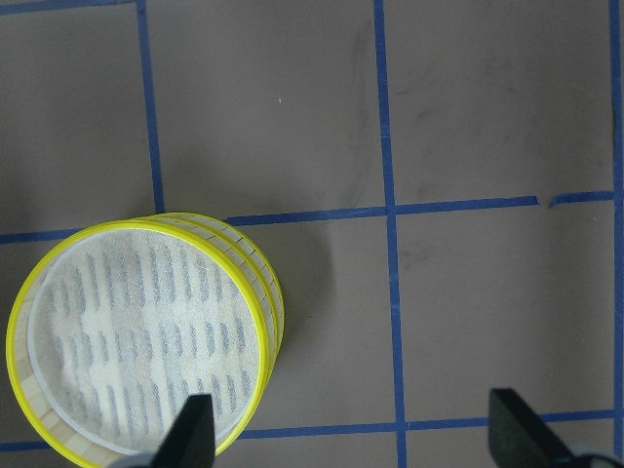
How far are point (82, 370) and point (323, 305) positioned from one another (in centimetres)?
23.6

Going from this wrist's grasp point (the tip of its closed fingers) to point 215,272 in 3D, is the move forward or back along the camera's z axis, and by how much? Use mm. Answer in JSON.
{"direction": "forward", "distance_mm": 233}

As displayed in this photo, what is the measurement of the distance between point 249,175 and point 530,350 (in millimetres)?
353

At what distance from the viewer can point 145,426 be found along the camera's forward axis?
1.345 ft

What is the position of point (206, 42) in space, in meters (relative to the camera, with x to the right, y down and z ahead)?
(-0.114, -0.193, 0.460)

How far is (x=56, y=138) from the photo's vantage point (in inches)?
18.62

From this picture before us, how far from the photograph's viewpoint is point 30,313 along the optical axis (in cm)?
37.1

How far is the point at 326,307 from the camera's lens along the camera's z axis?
0.483 m

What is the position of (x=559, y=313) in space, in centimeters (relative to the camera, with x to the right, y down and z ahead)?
(25.6, 8.8, 47.8)

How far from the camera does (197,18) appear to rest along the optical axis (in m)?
0.458

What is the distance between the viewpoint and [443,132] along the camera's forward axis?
46.3 cm

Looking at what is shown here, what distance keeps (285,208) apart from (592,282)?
33.3 cm

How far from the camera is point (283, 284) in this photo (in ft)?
1.579

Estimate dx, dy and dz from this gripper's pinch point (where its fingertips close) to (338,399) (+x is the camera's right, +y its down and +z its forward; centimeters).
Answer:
(1.2, 12.4, 33.2)

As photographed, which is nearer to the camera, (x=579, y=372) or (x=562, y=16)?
(x=562, y=16)

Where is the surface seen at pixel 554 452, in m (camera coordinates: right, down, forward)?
(0.058, 0.054, 0.110)

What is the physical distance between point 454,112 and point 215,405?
36.6cm

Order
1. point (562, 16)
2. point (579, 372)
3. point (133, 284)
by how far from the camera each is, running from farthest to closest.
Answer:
point (579, 372)
point (562, 16)
point (133, 284)

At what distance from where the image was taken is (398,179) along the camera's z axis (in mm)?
468

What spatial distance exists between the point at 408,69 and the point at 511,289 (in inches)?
9.96

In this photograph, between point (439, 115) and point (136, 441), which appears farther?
point (439, 115)

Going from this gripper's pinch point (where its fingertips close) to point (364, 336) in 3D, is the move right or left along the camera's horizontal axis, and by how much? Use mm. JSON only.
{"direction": "right", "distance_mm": 39}

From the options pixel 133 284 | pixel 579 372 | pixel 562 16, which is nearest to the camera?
pixel 133 284

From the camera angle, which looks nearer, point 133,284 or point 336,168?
point 133,284

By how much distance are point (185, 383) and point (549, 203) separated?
40.1cm

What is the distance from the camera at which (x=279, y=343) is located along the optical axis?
0.449m

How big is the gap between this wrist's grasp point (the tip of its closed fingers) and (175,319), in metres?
0.277
